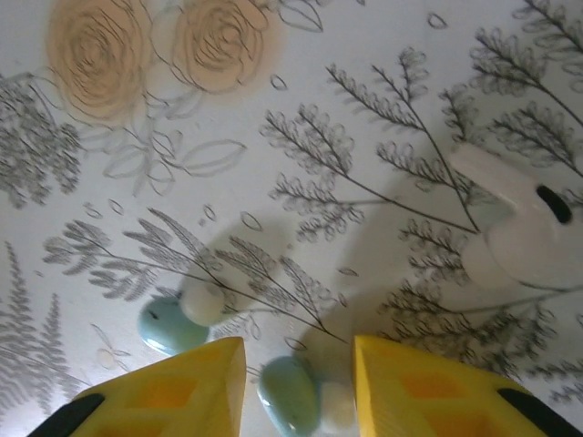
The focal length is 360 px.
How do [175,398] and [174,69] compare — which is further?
[174,69]

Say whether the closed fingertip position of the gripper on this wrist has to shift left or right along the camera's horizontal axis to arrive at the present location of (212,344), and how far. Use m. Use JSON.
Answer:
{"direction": "left", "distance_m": 0.021}

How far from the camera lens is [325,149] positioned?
88 millimetres

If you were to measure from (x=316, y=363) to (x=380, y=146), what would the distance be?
2.44 inches

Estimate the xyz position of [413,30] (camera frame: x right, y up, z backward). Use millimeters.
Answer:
(26, 41, -77)

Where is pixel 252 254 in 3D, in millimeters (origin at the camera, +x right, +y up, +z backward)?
(-12, -10, -100)

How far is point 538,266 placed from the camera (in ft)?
0.237

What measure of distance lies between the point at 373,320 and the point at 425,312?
0.013m

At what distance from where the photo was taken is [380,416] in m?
0.068

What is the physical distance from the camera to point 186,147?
10.1 centimetres

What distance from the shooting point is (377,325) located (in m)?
0.092

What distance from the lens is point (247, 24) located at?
0.089m

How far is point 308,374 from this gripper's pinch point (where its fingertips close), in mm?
9

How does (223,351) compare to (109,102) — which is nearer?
(223,351)

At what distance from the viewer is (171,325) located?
0.320ft

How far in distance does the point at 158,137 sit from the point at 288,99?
41 millimetres

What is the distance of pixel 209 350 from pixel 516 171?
75 millimetres

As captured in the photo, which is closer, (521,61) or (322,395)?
(521,61)

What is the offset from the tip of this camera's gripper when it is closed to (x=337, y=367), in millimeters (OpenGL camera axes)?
(11, -6, -5)

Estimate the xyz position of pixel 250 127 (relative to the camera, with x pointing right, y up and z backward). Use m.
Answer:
(-0.012, 0.024, -0.093)

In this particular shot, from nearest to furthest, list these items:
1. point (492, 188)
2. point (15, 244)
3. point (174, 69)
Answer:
point (492, 188) → point (174, 69) → point (15, 244)

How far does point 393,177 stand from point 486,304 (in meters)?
0.037

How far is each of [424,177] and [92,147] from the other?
10.0 cm

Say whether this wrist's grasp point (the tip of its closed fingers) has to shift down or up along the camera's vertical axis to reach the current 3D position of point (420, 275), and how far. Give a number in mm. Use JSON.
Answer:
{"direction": "up", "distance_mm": 22}

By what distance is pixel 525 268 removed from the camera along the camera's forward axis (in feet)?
0.239

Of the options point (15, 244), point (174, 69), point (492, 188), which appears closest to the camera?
point (492, 188)

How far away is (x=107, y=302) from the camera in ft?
0.403
